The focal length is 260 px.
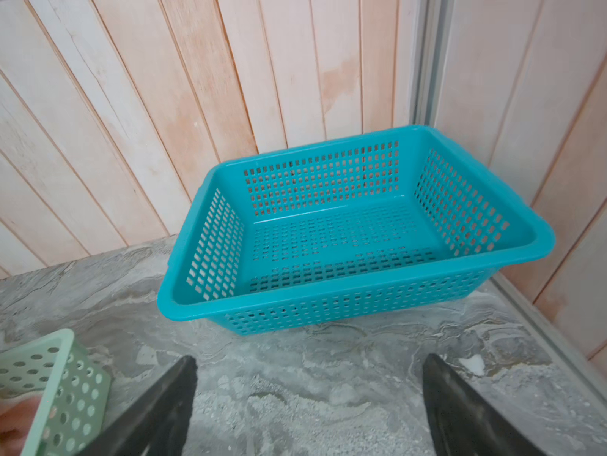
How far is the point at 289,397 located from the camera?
0.832 ft

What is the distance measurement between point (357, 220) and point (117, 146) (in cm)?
38.5

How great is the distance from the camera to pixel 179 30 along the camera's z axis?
12.84 inches

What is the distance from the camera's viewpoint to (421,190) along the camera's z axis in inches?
15.32

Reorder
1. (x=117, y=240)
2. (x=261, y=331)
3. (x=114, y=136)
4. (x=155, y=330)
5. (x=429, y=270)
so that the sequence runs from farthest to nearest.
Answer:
(x=117, y=240) → (x=114, y=136) → (x=155, y=330) → (x=261, y=331) → (x=429, y=270)

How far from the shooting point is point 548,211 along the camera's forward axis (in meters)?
0.28

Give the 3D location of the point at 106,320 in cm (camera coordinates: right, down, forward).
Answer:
(-27.3, 12.0, 36.3)

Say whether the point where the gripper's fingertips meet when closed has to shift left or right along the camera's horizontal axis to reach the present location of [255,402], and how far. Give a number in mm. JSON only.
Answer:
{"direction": "left", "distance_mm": 48}

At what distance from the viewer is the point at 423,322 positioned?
0.926ft

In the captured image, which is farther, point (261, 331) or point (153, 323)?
point (153, 323)

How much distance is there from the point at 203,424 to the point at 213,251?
0.549 ft

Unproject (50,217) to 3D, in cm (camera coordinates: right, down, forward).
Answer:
(-42.0, -1.7, 43.2)

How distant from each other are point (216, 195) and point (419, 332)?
1.024 ft

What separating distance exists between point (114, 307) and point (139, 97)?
0.28 m

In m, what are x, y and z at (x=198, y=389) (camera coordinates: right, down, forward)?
(-0.035, 0.050, 0.086)

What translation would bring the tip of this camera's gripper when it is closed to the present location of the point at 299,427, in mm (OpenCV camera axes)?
(-5, 121, 140)

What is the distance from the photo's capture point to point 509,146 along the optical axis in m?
0.30

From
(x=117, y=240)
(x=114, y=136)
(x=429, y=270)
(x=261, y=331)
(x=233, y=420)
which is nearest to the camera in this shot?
(x=429, y=270)

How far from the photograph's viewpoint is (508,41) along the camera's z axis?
0.888 feet

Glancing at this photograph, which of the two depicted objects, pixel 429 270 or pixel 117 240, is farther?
pixel 117 240

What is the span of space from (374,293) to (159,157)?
37.9 cm

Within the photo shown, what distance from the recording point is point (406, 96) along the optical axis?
0.42 meters

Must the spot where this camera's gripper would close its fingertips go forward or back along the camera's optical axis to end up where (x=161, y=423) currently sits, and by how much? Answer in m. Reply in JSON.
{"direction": "back", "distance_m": 0.028}

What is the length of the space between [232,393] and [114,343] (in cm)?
18.4

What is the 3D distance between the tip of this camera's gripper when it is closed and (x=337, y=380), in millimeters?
190

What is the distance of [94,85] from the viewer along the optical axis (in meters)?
0.34

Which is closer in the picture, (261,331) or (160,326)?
(261,331)
